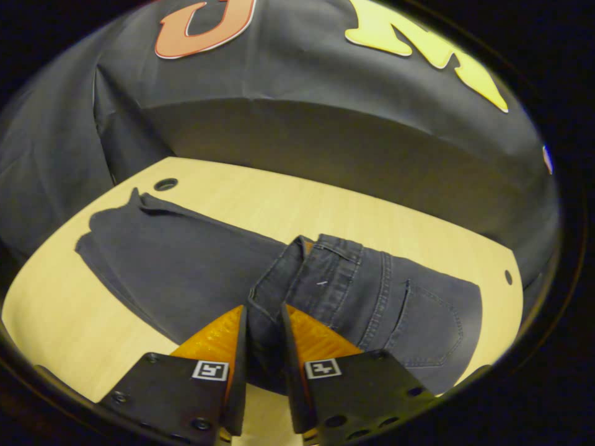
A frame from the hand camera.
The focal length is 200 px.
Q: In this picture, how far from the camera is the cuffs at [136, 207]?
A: Looks like 268 mm.
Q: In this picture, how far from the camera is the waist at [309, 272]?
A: Looks like 202 mm.
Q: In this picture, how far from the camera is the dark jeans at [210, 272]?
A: Looks like 204 mm.
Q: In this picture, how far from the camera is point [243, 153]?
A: Looks like 408 mm.
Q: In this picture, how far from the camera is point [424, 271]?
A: Looks like 238 mm.
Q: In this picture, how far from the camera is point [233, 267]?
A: Looks like 215 mm.
